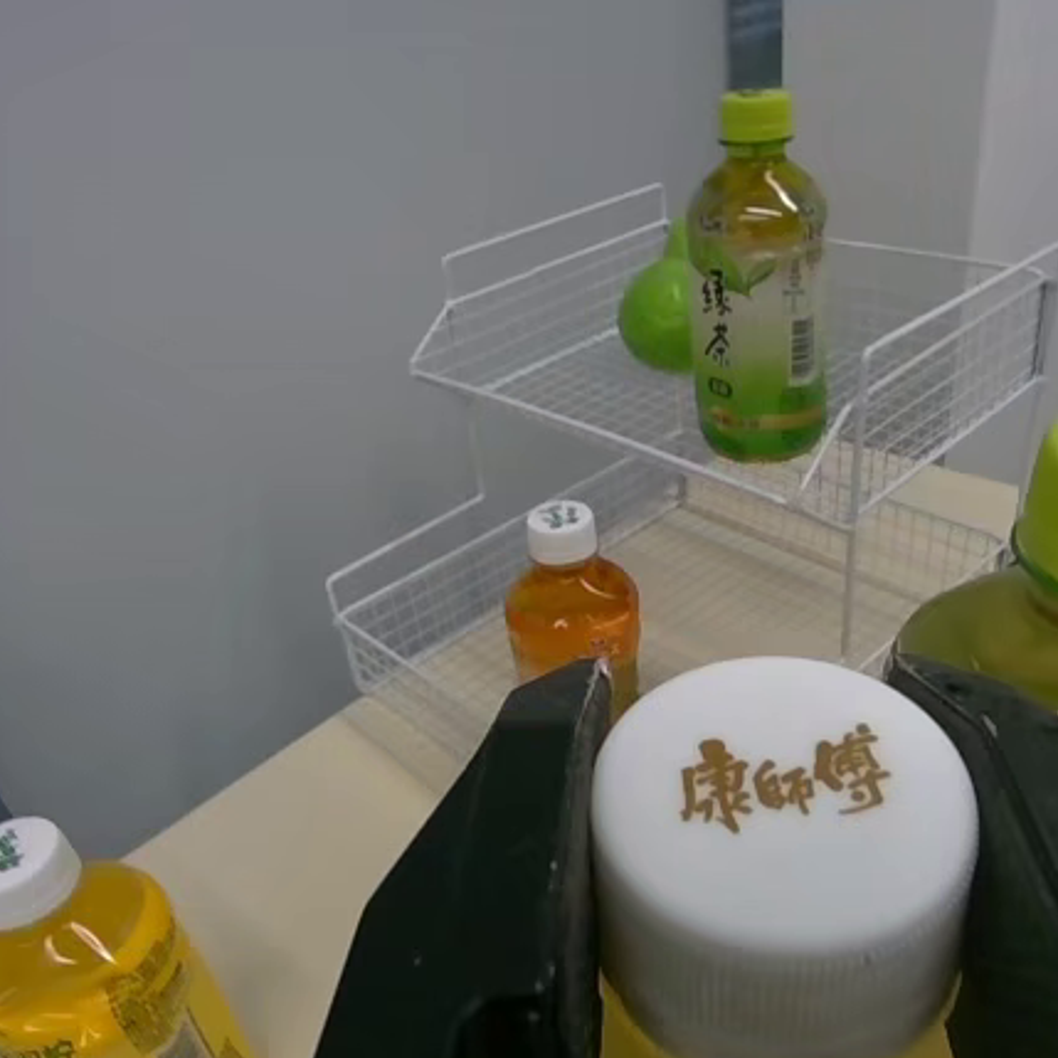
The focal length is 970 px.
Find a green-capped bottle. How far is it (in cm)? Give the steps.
Location: (753, 223)
Edges: (755, 92), (755, 459)
Size in pixels = 459 − 92 = 367 px
True size ≈ 14.9 cm
Depth = focal length × true size / size in pixels = 970 × 14.9 / 367 = 39.4 cm
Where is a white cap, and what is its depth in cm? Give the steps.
Location: (780, 930)
Edges: (595, 869), (972, 869)
Size in pixels = 972 − 595 = 377 px
True size ≈ 2.8 cm
Depth = focal length × true size / size in pixels = 970 × 2.8 / 377 = 7.2 cm
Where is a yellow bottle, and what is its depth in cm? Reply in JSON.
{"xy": [85, 987], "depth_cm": 28.7}
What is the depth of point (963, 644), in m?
0.14
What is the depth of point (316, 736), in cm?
53.9
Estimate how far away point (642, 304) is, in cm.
51.2
